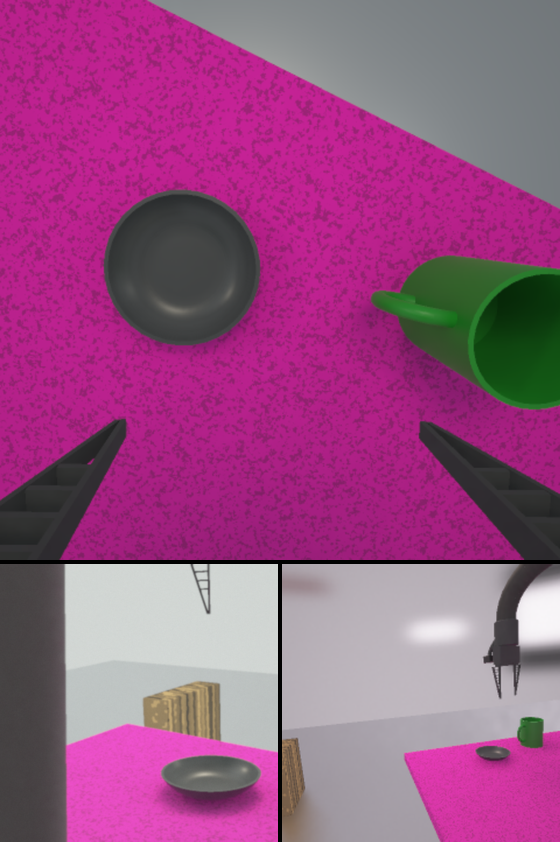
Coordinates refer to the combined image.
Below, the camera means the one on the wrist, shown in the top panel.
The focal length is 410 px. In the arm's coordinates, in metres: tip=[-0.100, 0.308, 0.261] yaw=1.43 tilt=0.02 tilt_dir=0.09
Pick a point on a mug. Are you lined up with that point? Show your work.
Mug: at (514, 334)
Where the gripper would land: (248, 301)
Offset right in the picture ≈ 0.184 m
Offset up in the picture ≈ -0.017 m
Picture right, in the arm's axes = (cos(yaw), sin(yaw)) = (cos(1.43), sin(1.43)) = (0.140, 0.990)
Picture up, in the arm's axes = (-sin(yaw), cos(yaw)) = (-0.990, 0.140)
Move = offset right × picture right + offset up × picture up = 0.184 × (0.140, 0.990) + (-0.017) × (-0.990, 0.140) = (0.043, 0.180) m
Goal = tip + move = (-0.100, 0.308) + (0.043, 0.180) = (-0.057, 0.488) m
Length of the move = √(0.043² + 0.180²) = 0.185 m
Lined up (within 0.02 m)? 0.185 ≥ 0.02, so no
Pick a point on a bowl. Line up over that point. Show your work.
Bowl: at (181, 268)
Where the gripper would land: (248, 301)
Offset right in the picture ≈ -0.050 m
Offset up in the picture ≈ 0.027 m
Picture right, in the arm's axes = (cos(yaw), sin(yaw)) = (cos(1.43), sin(1.43)) = (0.140, 0.990)
Picture up, in the arm's axes = (-sin(yaw), cos(yaw)) = (-0.990, 0.140)
Move = offset right × picture right + offset up × picture up = -0.050 × (0.140, 0.990) + 0.027 × (-0.990, 0.140) = (-0.034, -0.046) m
Goal = tip + move = (-0.100, 0.308) + (-0.034, -0.046) = (-0.134, 0.262) m
Length of the move = √((-0.034)² + (-0.046)²) = 0.057 m
Lined up already (within 0.02 m)? 0.057 ≥ 0.02, so no
